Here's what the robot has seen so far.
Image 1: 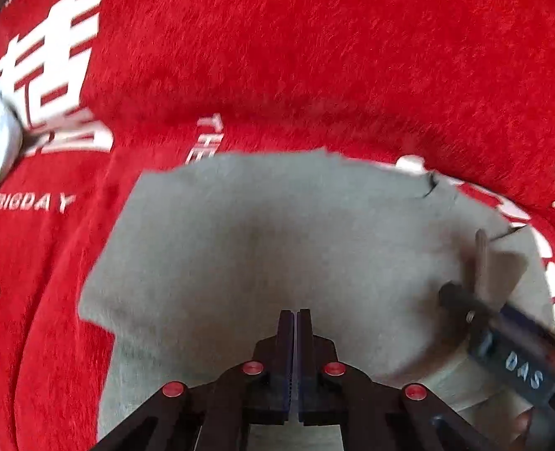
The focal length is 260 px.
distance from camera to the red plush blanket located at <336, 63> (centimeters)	19.9
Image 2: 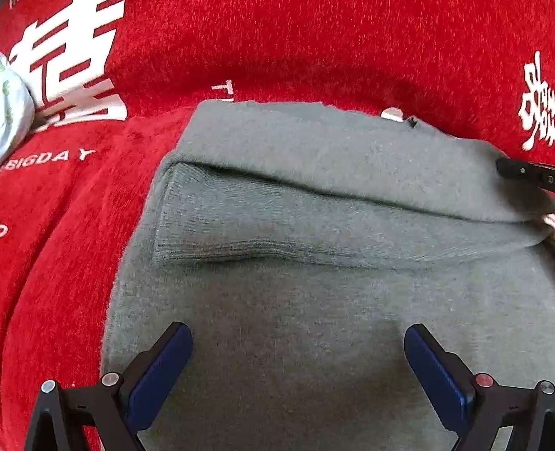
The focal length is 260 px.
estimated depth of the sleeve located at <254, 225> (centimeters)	14.4
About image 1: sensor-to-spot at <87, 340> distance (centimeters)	13.5
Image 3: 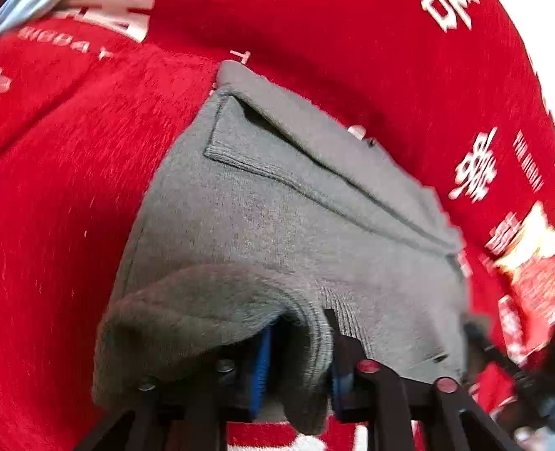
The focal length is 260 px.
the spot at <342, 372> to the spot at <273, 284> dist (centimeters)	4.1
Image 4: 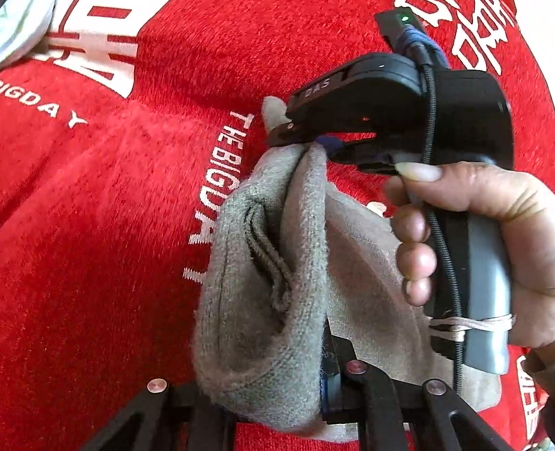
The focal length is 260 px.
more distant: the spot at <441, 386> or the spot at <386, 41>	spot at <386, 41>
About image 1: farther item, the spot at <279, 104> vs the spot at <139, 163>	spot at <139, 163>
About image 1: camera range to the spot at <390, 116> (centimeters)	22.6
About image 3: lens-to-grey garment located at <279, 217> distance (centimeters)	17.3
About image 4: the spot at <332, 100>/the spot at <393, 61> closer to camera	spot at <393, 61>
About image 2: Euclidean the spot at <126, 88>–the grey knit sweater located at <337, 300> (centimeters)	42.1
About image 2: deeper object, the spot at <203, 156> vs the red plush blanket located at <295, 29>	red plush blanket located at <295, 29>
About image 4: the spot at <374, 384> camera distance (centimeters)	6.4
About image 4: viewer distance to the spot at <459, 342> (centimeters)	8.0
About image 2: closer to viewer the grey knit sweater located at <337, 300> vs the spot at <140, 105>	grey knit sweater located at <337, 300>
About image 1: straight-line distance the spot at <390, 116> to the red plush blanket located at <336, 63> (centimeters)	7.7
